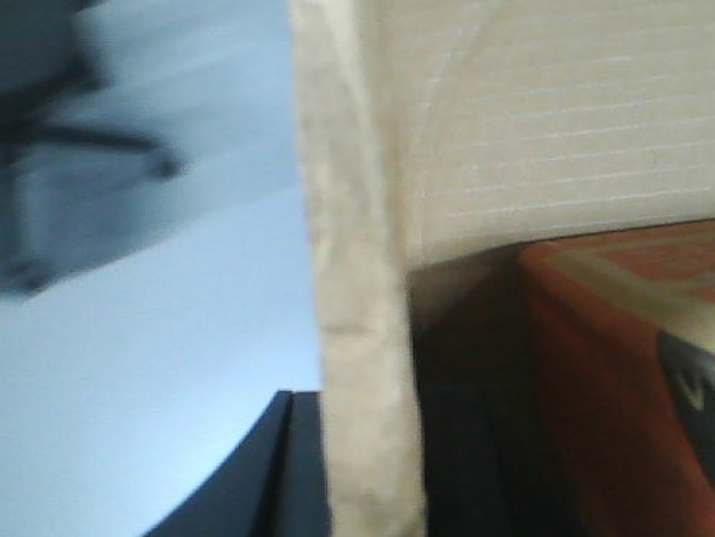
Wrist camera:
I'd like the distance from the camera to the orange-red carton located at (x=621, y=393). 14.5 centimeters.
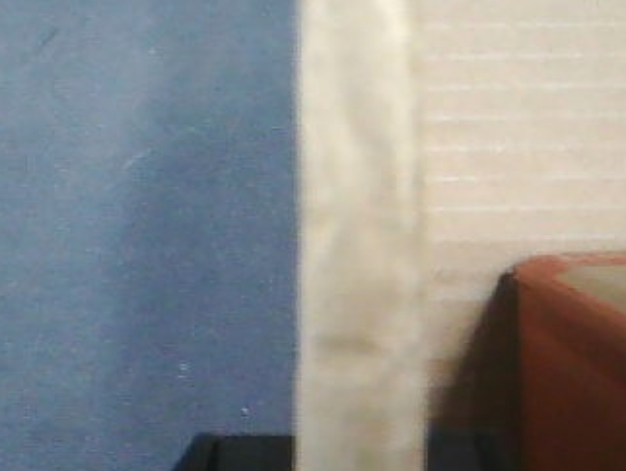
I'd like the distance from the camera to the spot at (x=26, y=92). 65.1 centimeters.
